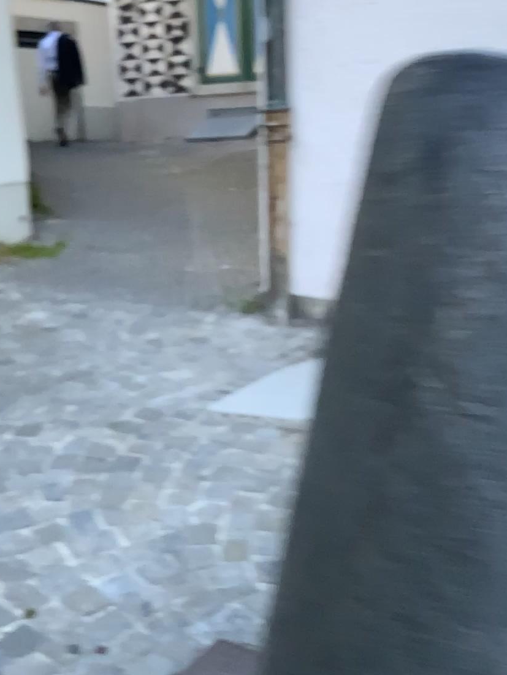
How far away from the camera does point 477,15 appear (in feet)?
12.6

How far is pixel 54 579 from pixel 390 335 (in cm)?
179

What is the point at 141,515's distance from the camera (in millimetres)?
2572

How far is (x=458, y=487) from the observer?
2.08 ft

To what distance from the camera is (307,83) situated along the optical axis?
425cm

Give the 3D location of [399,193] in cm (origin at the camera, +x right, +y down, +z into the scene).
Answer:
(10, -10, 69)

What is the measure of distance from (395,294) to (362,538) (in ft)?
0.55

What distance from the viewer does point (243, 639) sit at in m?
2.14

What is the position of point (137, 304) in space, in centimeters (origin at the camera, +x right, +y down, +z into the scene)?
(-55, -16, 464)

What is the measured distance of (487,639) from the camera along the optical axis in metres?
0.61

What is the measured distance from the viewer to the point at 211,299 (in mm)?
4672

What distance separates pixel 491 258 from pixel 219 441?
239cm

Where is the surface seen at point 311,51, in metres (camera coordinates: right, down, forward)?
(0.24, -1.21, 4.22)

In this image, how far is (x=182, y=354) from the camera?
3820 millimetres

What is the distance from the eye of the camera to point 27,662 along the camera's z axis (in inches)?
78.7

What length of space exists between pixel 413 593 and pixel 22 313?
4.02m
